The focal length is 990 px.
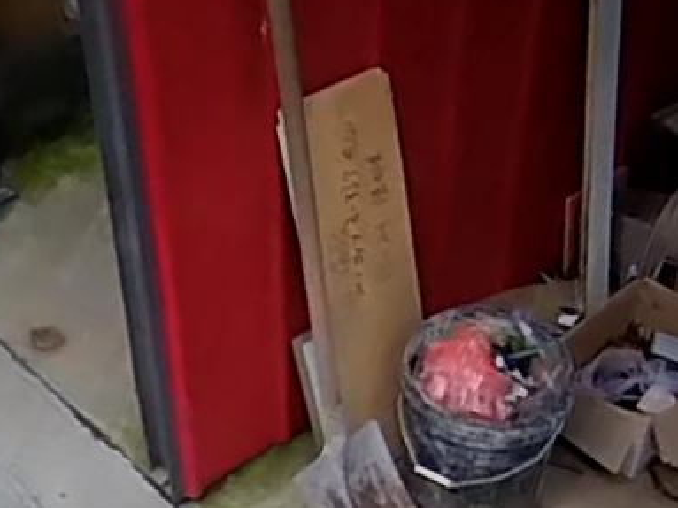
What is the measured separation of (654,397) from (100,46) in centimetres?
137.7

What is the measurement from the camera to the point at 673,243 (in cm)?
245.0

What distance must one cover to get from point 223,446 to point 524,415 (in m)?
0.610

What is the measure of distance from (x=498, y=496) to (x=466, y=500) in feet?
0.218

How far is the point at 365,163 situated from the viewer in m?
1.805

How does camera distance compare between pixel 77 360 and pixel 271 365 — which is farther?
pixel 77 360

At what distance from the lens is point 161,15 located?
1491 millimetres

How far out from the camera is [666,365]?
2278 millimetres

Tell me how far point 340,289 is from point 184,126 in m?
0.401

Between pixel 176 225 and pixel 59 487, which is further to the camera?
pixel 59 487

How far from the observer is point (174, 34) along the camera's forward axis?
1.510m

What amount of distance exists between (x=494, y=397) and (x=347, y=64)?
654mm

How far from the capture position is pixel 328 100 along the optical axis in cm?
170.1

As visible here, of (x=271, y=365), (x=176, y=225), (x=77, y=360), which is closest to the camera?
(x=176, y=225)

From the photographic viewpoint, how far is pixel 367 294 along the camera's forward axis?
1.814 metres

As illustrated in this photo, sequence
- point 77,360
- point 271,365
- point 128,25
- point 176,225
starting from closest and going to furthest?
point 128,25, point 176,225, point 271,365, point 77,360

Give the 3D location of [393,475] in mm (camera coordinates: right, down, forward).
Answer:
(105, 425, 1891)

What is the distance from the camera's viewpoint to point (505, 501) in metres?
1.835

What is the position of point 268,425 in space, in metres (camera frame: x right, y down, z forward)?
(-0.142, 0.345, 1.994)

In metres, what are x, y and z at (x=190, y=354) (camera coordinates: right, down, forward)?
(-0.277, 0.189, 1.867)

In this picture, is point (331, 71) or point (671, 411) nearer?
point (331, 71)

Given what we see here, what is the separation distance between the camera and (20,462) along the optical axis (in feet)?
6.943

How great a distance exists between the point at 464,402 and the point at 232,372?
18.57 inches
